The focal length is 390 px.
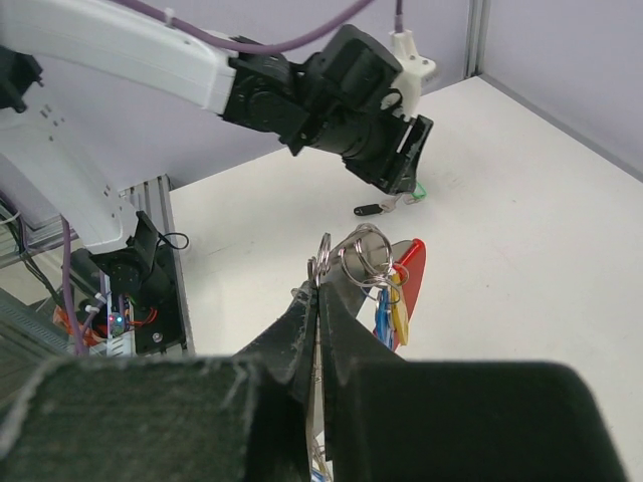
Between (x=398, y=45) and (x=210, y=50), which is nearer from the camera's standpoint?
(x=210, y=50)

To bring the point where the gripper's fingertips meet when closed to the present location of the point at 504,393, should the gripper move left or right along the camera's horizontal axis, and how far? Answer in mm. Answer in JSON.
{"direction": "right", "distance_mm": 17}

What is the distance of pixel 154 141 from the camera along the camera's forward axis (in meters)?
0.756

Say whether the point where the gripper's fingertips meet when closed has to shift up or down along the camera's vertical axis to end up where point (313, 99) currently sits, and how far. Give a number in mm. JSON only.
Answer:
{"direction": "up", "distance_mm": 158}

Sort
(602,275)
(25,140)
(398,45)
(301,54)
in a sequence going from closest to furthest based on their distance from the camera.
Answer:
(25,140), (398,45), (602,275), (301,54)

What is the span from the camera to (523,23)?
0.715 m

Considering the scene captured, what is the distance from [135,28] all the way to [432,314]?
17.36 inches

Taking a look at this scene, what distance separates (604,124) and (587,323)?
374 millimetres

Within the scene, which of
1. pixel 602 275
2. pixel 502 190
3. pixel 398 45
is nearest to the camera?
pixel 398 45

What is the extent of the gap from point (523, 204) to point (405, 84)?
301 millimetres

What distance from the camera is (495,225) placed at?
58.1 centimetres

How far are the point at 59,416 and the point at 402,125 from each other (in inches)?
17.78

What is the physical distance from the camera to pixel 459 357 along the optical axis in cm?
46.5

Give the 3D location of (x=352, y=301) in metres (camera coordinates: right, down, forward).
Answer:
(0.011, 0.023, 0.154)

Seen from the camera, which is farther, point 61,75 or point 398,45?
point 61,75

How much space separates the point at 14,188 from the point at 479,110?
892 millimetres

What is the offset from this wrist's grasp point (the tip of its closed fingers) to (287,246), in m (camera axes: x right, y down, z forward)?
(-0.055, -0.013, 0.475)

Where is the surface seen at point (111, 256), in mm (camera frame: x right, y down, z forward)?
(-270, 16, 494)

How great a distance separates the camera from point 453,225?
594 mm

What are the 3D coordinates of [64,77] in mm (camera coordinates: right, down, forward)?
(-419, -269, 628)

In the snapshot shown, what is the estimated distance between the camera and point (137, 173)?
79.0 cm

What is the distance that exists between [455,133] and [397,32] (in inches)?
13.69

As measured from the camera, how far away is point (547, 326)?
471mm

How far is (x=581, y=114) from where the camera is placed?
0.676 metres

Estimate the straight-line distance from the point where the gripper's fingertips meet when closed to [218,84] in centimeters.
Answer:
26.7

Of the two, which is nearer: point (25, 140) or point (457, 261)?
point (25, 140)

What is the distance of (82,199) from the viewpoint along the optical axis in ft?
1.416
